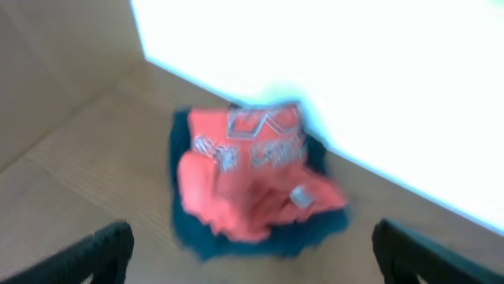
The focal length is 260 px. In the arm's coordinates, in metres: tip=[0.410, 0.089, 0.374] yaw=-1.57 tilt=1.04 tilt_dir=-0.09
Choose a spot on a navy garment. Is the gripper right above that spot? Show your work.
Navy garment: at (294, 236)
Where the gripper would land: below the image
Error right in the image ~ 0.109 m
Error up in the image ~ 0.069 m
Image right, in the arm's axes = (cos(yaw), sin(yaw)) = (cos(-1.57), sin(-1.57)) = (0.001, -1.000)
Image up, in the arm's axes = (-sin(yaw), cos(yaw)) = (1.000, 0.001)
Move = error right * image right + error up * image up = 0.109 * (0.001, -1.000) + 0.069 * (1.000, 0.001) = (0.069, -0.109) m
Goal = tip + move = (0.410, 0.089) + (0.069, -0.109) = (0.479, -0.020) m
Length of the move = sqrt(0.069**2 + (-0.109)**2) = 0.129 m
Lined up (within 0.02 m)? 0.129 >= 0.02, so no
